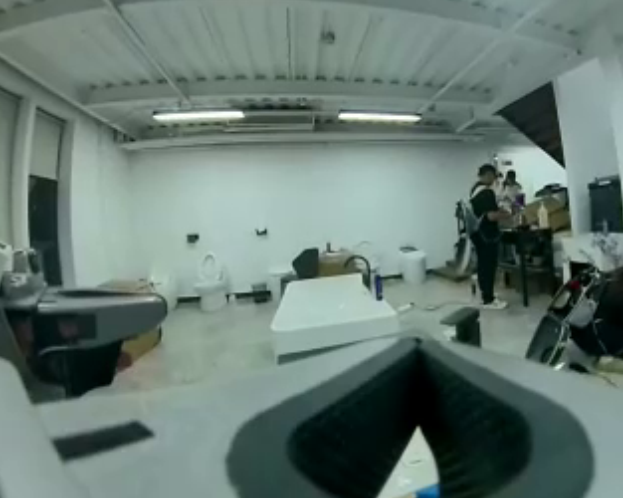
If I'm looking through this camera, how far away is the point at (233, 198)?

Approx. 503 centimetres

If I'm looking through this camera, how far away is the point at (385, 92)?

Approx. 338 centimetres

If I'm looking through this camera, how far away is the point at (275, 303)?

Approx. 476 centimetres

